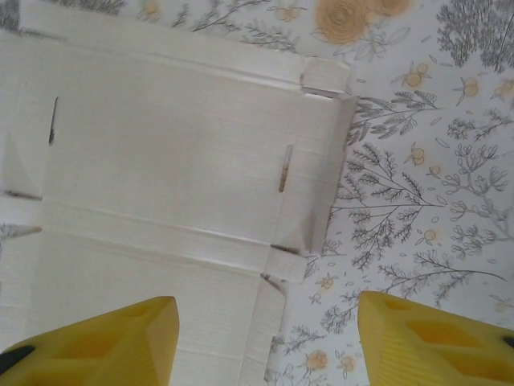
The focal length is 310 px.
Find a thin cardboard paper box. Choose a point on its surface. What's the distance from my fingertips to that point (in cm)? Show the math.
Where the fingertips would meet: at (265, 308), depth ≈ 9.4 cm
Thin cardboard paper box: at (157, 184), depth ≈ 26.0 cm
Forward = object depth - fingertip depth = 26.0 - 9.4 = 16.6 cm
Right of the fingertips ≈ -8.7 cm
Down from the fingertips ≈ -4.2 cm
Straight-line distance = sqrt(forward^2 + right^2 + down^2) = sqrt(16.6^2 + (-8.7)^2 + (-4.2)^2) = 19.2 cm
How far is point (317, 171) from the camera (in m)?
0.259
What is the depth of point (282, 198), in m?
0.261
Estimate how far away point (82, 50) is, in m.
0.252
